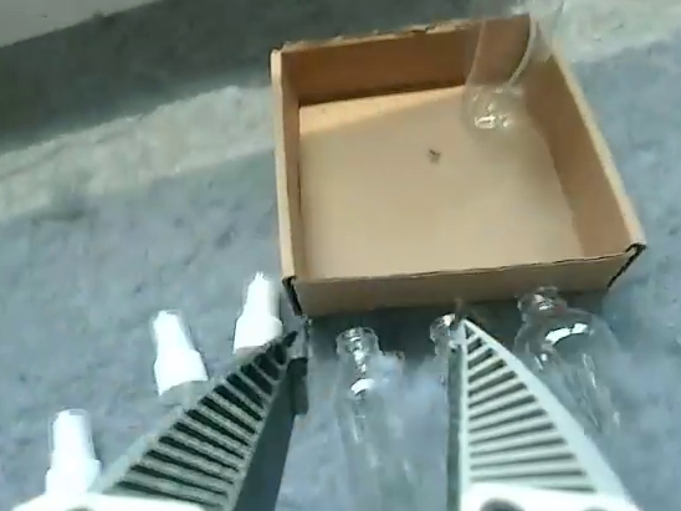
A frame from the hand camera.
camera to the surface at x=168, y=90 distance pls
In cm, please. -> Maybe 36.5 cm.
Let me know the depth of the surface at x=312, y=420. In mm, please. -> Somewhere near 250 mm.
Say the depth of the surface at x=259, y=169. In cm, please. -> That's 32.6 cm.
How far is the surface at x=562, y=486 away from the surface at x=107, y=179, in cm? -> I'd say 31.3 cm.
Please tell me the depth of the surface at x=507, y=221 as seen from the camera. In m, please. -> Estimated at 0.291 m.
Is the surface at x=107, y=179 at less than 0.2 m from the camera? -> no
